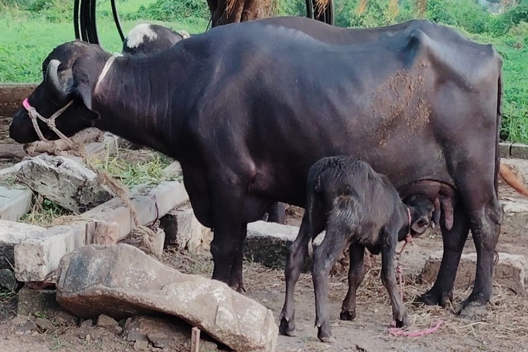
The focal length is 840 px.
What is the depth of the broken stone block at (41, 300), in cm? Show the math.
Opposite edges: (16, 304), (61, 309)
True size: about 25.9 cm
Size in pixels = sqrt((61 - 16)^2 + (309 - 304)^2) = 45 px
Depth = focal length * true size / size in pixels = 840 * 25.9 / 45 = 483.5 cm
